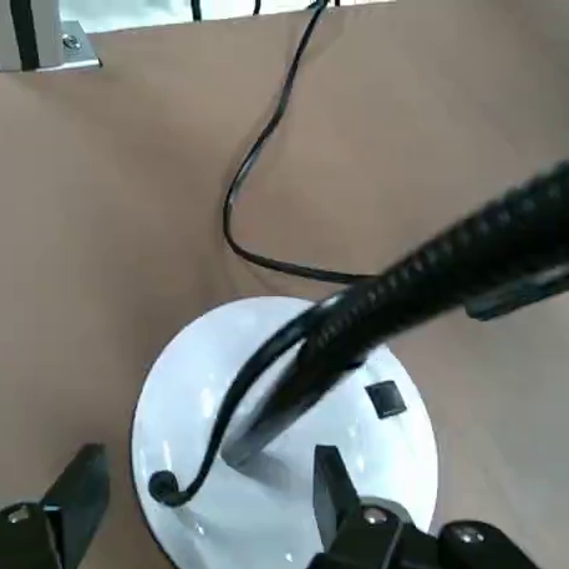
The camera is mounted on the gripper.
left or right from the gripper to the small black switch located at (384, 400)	Right
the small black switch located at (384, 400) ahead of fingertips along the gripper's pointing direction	7 cm
